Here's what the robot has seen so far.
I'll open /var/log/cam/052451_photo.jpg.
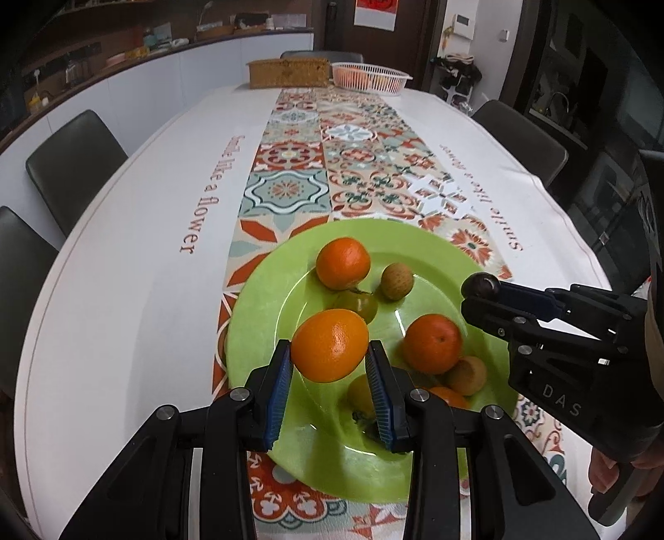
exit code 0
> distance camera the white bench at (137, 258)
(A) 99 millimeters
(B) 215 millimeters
(B) 215 millimeters
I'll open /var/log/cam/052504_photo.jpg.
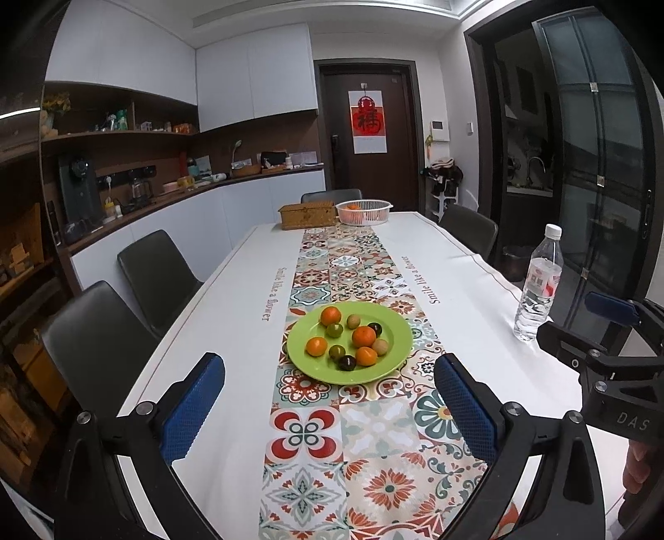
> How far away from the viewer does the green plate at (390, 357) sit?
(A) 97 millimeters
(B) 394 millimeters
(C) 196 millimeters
(B) 394 millimeters
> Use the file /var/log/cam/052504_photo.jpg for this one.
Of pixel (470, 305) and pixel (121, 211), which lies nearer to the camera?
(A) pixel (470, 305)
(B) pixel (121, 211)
(A) pixel (470, 305)
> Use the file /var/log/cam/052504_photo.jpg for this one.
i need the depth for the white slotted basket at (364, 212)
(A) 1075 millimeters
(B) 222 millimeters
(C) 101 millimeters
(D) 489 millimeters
(A) 1075 millimeters
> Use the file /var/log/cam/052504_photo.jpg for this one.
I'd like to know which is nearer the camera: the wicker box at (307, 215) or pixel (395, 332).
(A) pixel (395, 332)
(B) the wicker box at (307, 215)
(A) pixel (395, 332)
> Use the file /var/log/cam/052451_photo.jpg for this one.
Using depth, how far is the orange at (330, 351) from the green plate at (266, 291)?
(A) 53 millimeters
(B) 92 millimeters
(B) 92 millimeters
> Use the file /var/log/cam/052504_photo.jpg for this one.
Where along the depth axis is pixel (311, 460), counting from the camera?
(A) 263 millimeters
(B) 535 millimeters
(A) 263 millimeters
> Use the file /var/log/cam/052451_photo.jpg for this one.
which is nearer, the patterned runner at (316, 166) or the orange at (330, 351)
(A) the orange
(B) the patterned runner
(A) the orange
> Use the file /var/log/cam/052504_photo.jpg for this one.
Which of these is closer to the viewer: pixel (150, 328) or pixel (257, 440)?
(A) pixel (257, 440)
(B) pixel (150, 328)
(A) pixel (257, 440)
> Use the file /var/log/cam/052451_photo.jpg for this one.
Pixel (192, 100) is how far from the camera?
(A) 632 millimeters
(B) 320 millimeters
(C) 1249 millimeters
(C) 1249 millimeters
